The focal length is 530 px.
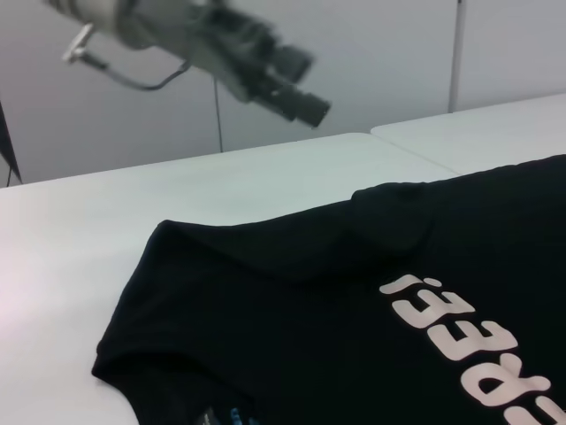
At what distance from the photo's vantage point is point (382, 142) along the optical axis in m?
0.770

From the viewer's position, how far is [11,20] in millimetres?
748

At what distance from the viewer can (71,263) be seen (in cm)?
48.5

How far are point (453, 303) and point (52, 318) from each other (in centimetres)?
29.9

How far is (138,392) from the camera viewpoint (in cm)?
32.6

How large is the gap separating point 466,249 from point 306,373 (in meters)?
0.208

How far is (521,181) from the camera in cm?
60.0

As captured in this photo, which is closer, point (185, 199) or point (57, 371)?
point (57, 371)

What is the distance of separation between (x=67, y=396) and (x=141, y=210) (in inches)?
11.10

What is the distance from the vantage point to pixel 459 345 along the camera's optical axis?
347 millimetres

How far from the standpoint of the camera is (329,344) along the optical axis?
0.357 m

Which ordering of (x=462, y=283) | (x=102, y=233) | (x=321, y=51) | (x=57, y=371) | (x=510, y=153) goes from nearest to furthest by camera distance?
(x=57, y=371) → (x=462, y=283) → (x=102, y=233) → (x=510, y=153) → (x=321, y=51)

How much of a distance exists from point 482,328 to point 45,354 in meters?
0.297

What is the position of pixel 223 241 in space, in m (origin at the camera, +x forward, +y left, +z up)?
(0.486, 0.059, -0.025)

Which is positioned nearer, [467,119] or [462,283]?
[462,283]

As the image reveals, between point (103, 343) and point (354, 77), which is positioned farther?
point (354, 77)

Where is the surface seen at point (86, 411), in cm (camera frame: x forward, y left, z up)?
(31.9, 11.9, -11.6)

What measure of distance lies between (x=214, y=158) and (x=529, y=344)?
1.622 feet

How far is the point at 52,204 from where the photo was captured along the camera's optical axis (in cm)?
61.3

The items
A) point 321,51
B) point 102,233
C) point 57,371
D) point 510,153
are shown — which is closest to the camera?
point 57,371

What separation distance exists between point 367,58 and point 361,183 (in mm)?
306

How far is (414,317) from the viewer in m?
0.379

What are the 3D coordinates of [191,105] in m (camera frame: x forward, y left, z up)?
(0.845, 0.152, 0.170)
